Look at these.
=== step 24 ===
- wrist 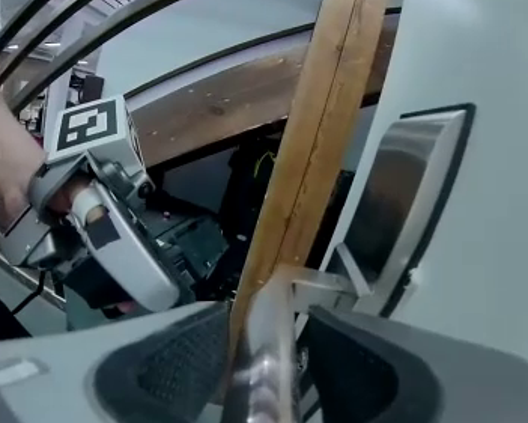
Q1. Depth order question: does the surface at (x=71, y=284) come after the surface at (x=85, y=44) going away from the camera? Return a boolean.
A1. False

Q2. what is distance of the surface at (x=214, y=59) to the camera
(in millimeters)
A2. 1653

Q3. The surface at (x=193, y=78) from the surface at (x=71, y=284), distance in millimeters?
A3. 2018

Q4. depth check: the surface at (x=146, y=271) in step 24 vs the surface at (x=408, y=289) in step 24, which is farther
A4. surface at (x=146, y=271) in step 24

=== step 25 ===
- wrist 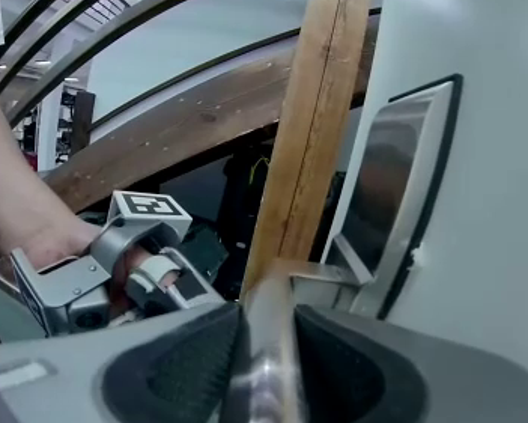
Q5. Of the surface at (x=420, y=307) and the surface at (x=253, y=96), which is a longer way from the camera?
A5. surface at (x=253, y=96)

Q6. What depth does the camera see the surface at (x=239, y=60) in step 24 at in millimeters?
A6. 1645

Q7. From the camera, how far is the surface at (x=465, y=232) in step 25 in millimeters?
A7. 68

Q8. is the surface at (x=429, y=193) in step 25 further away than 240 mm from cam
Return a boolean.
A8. False

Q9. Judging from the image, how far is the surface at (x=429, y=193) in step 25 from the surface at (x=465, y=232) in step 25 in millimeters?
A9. 34

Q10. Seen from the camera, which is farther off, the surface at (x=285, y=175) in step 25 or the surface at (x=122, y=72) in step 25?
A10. surface at (x=122, y=72) in step 25

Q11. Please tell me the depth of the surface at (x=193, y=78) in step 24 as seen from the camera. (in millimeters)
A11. 1711

